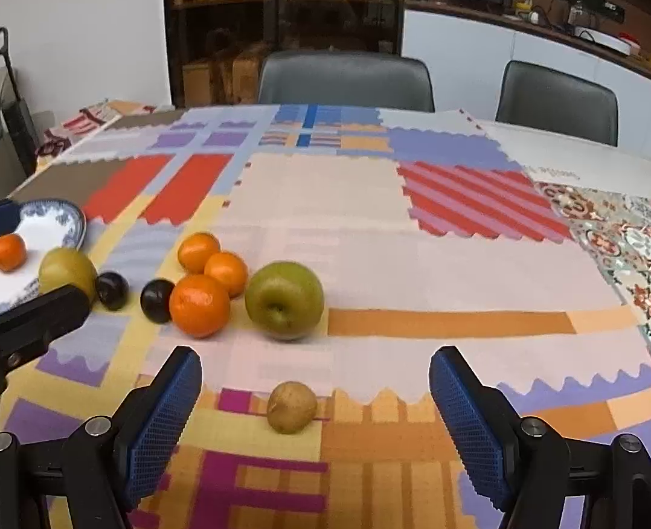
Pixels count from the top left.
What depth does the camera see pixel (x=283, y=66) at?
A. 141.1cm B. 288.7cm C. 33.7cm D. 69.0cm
D. 69.0cm
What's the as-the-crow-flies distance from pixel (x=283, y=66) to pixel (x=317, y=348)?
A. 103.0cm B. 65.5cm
B. 65.5cm
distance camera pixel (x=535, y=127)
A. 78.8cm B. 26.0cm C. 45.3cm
A. 78.8cm
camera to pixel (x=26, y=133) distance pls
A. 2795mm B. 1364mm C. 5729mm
B. 1364mm
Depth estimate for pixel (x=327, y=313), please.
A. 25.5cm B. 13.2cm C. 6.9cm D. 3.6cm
A. 25.5cm
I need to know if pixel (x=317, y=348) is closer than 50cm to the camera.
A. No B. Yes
B. Yes
